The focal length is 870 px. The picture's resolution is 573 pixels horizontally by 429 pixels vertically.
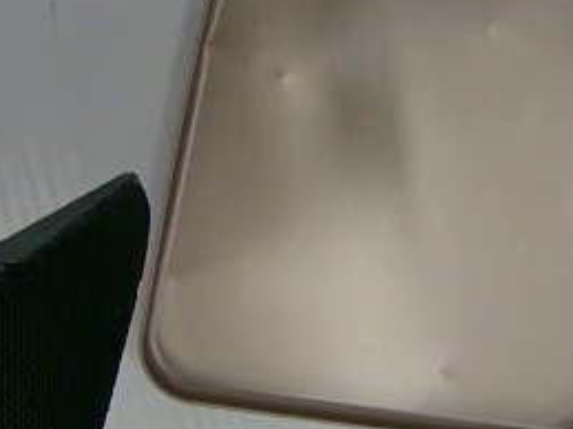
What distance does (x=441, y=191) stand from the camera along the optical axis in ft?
1.10

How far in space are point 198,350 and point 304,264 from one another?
5.0 cm

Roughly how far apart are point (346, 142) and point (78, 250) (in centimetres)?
21.2

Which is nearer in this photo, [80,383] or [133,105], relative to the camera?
[80,383]

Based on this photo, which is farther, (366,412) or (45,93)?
(366,412)

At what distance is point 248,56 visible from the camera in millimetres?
325

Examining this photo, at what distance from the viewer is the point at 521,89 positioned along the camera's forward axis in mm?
330

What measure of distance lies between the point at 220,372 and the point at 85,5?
0.14 m

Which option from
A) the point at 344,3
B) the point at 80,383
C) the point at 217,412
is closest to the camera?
the point at 80,383

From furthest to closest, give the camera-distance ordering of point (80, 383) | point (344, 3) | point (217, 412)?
point (217, 412), point (344, 3), point (80, 383)

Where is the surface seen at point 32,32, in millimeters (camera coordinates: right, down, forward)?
(-90, -66, 321)

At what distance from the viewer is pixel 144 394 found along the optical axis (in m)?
0.34

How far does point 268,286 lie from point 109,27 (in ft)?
0.37

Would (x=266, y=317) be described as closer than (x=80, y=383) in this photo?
No

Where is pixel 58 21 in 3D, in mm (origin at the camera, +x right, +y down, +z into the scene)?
(-81, -70, 321)

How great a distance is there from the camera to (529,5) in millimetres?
325

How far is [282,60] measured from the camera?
326 millimetres

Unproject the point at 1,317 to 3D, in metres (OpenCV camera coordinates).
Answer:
(-0.032, 0.011, 0.107)

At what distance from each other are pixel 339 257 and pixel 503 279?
0.07 meters

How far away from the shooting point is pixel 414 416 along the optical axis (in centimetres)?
35.0

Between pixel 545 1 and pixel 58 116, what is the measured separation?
0.19 m

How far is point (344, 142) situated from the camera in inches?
13.05

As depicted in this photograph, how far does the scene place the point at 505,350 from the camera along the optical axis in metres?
0.35
